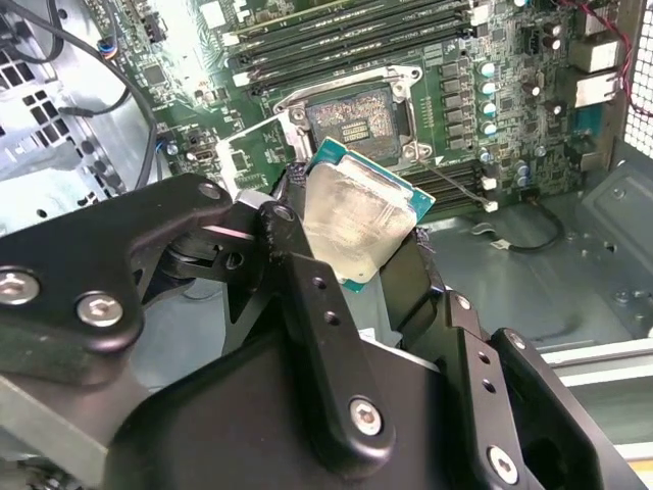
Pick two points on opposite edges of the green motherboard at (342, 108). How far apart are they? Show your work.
Physical size: about 30.2 cm
Edge pixels: (154, 108), (600, 108)
Apparent size = 600 - 154 = 446 px
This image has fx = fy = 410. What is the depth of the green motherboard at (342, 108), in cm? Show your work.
Depth = focal length * physical size / apparent size = 410 * 30.2 / 446 = 27.8 cm
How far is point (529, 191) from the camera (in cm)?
31.3
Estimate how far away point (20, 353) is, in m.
0.053
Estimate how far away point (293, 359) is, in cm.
7.3
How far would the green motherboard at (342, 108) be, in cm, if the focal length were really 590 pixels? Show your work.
Depth = focal length * physical size / apparent size = 590 * 30.2 / 446 = 40.0 cm
